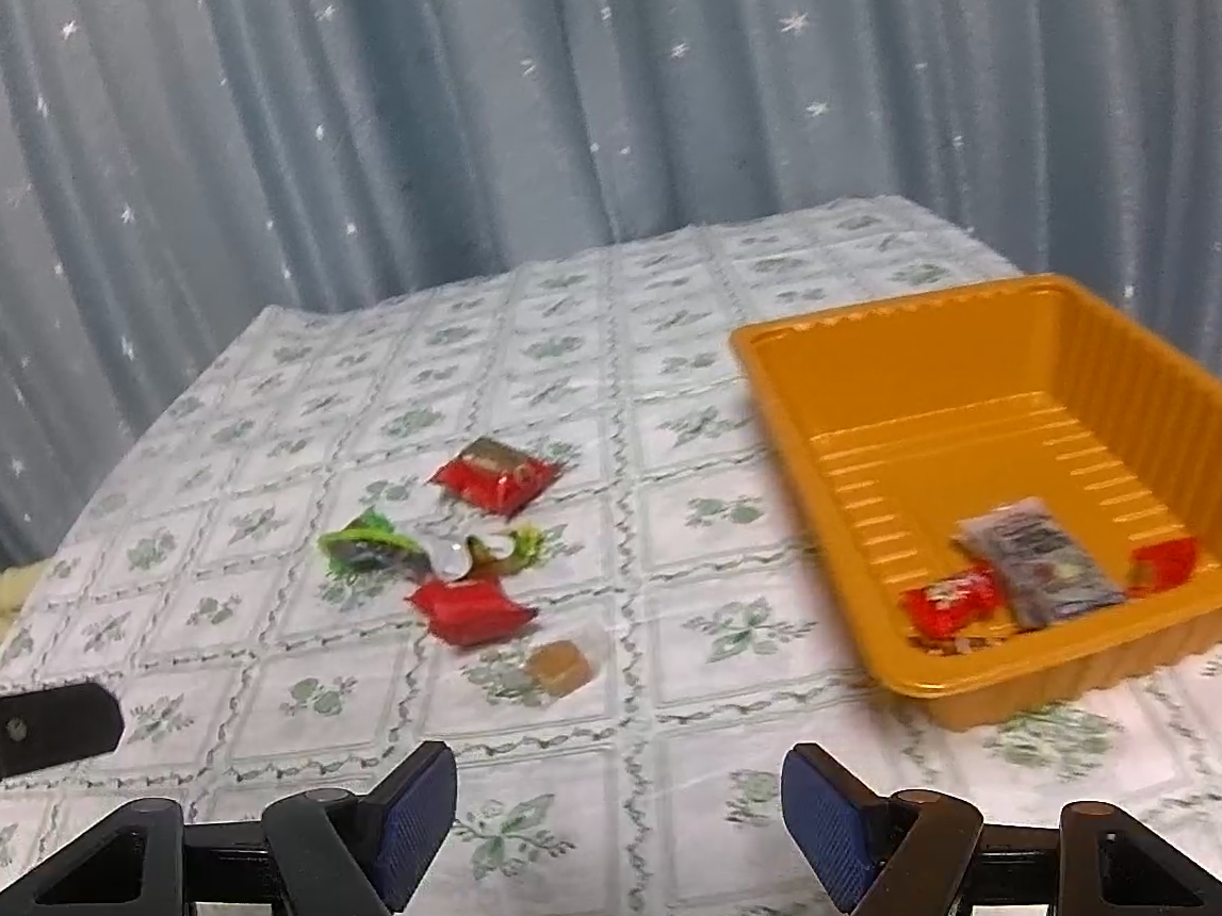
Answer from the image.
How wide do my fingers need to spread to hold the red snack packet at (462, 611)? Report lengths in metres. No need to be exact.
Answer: 0.03
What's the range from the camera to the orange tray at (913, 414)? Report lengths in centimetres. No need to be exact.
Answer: 43
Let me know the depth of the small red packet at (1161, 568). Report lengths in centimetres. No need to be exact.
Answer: 27
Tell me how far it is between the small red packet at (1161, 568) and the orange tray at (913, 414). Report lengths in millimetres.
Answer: 189
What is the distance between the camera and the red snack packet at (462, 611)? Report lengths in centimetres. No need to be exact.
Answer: 35
